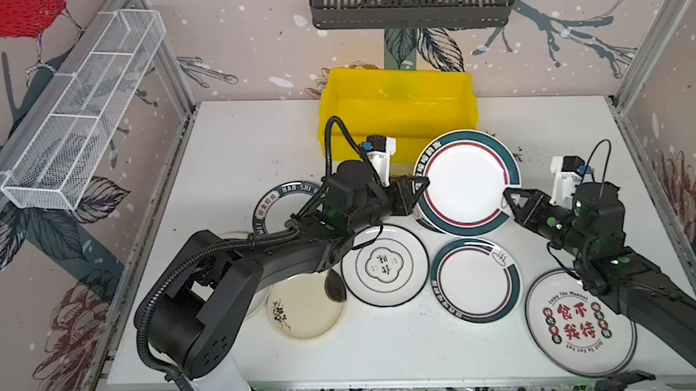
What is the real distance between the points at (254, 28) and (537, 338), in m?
0.925
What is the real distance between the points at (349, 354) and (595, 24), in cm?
94.0
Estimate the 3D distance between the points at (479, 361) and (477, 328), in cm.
5.8
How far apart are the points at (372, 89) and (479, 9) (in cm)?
38.6
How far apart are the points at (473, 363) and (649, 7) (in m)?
0.899
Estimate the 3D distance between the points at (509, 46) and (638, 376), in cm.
78.2
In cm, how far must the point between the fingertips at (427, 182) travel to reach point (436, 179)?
1.9
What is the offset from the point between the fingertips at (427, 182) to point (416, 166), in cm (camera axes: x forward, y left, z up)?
-0.7, 2.2, 3.0
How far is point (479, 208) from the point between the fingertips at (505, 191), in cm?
5.9
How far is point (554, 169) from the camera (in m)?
0.786
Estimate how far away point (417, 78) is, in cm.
121.5
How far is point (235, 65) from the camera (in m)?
1.216
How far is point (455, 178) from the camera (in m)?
0.870
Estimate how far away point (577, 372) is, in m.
0.786
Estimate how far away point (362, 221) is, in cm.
75.5
